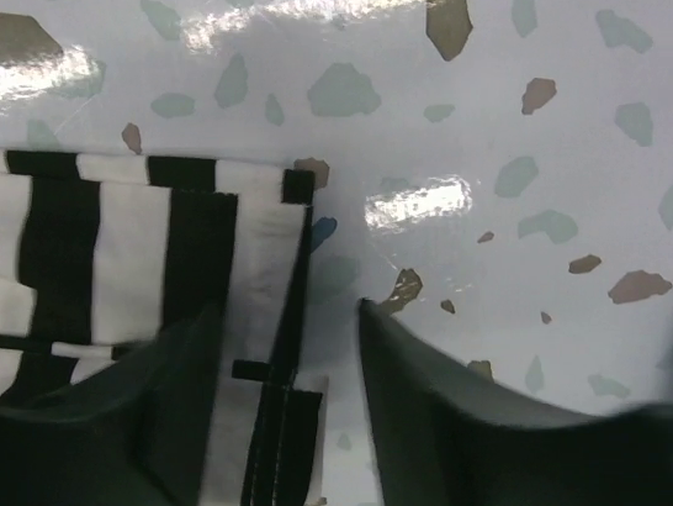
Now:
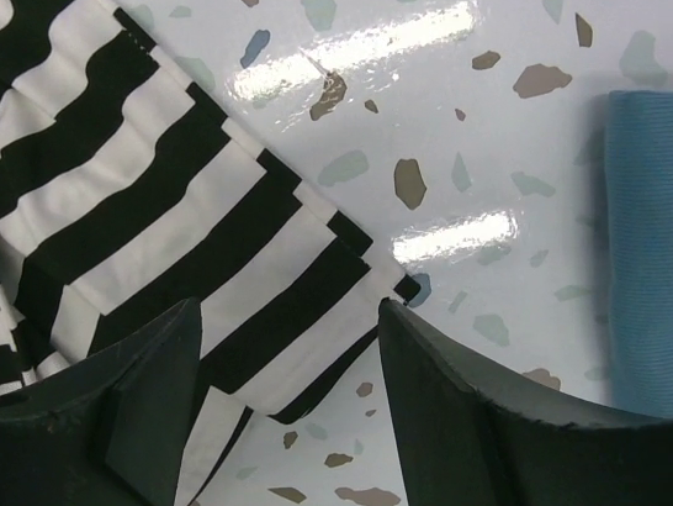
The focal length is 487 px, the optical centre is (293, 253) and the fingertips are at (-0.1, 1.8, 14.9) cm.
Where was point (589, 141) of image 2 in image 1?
out of view
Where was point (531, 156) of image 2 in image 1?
[613, 361]
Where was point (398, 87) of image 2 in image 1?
[481, 287]
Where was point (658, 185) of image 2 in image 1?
out of view
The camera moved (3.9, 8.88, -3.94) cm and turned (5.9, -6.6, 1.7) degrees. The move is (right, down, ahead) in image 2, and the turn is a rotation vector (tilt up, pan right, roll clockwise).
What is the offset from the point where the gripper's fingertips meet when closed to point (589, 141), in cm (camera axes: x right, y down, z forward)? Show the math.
Match in image 1: out of view, so can't triangulate
Depth by eye ~ 18.7 cm
Right of the camera ~ 11.5 cm
Down from the camera ~ -4.4 cm
From the fingertips = (right, down, depth) - fingertips = (11.5, -4.4, 18.7) - (-0.1, 1.8, 14.9) = (11.6, -6.2, 3.8) cm
Between the fingers? no
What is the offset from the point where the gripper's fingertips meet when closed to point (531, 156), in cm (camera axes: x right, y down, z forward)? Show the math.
Match in image 1: (613, 361)
Lens distortion: small
With the camera's turn undone = (613, 361) rotated by (-5.9, 6.6, -1.7) degrees = (716, 416)
Parallax in y = 416 - 156 = 260 px
Pixels from centre = 416 - 253 = 163 px
Depth = (focal length * move down - pixels from centre * move ahead) / parallax = (487 * 8.88 - 163 * (-3.94)) / 260 = (4324.56 - (-642.22)) / 260 = 4966.78 / 260 = 19.1 cm
Right of the camera ~ 9.5 cm
Down from the camera ~ -3.8 cm
From the fingertips = (right, down, depth) - fingertips = (9.5, -3.8, 19.1) - (-0.1, 1.8, 14.9) = (9.6, -5.6, 4.2) cm
Between the fingers? no
